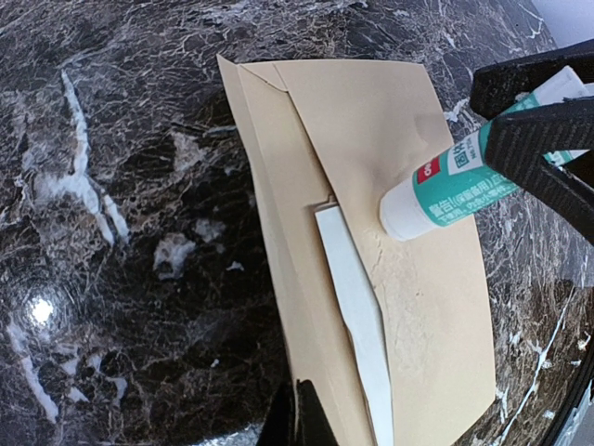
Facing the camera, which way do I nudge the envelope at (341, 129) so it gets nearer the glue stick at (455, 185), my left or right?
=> left
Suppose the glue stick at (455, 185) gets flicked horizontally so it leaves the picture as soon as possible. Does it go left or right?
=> right
